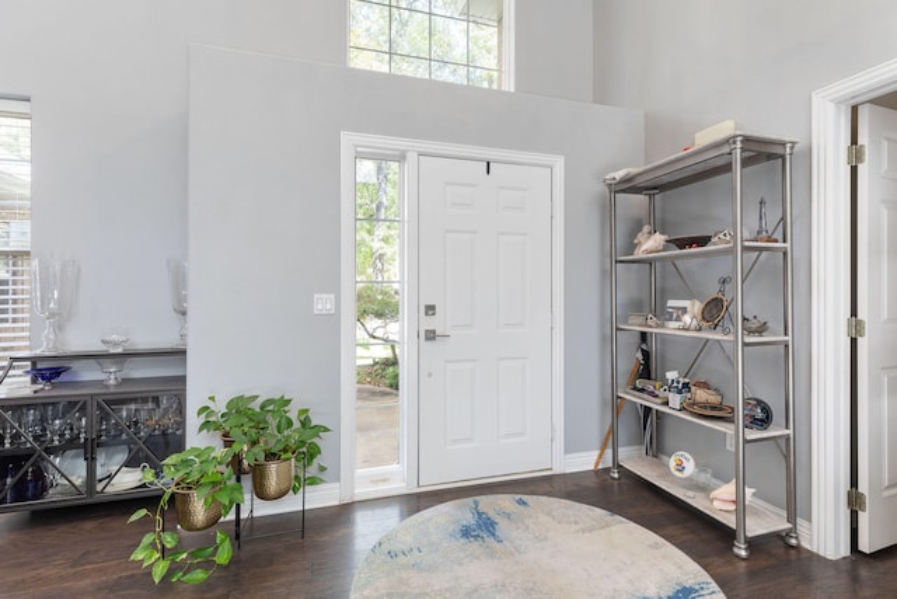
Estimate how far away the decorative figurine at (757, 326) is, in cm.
231.0
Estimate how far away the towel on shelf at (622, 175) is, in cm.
291.9
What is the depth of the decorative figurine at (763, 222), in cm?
235.9
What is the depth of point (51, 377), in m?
2.66
